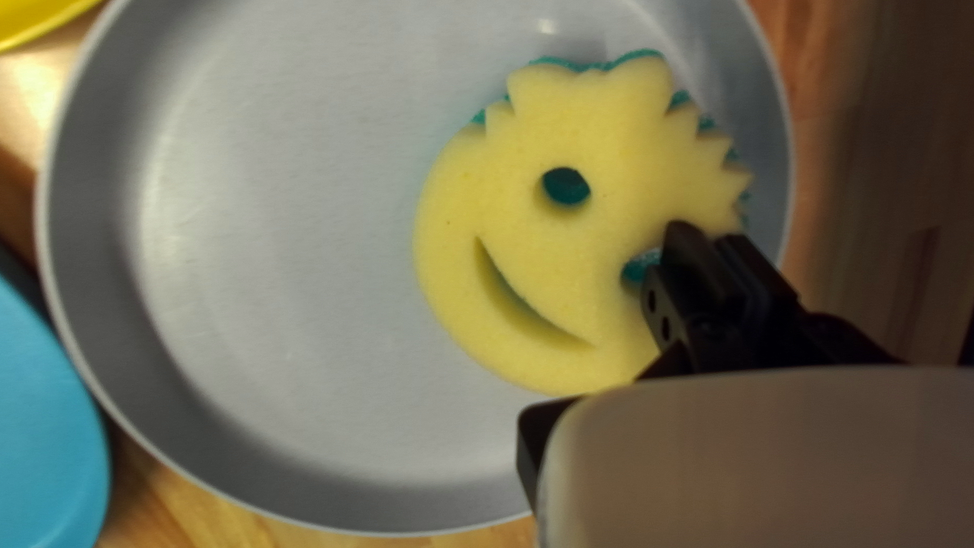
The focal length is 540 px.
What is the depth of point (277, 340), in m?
0.21
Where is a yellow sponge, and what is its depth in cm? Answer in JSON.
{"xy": [527, 223], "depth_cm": 15.4}
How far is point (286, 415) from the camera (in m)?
0.23
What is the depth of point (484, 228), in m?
0.16
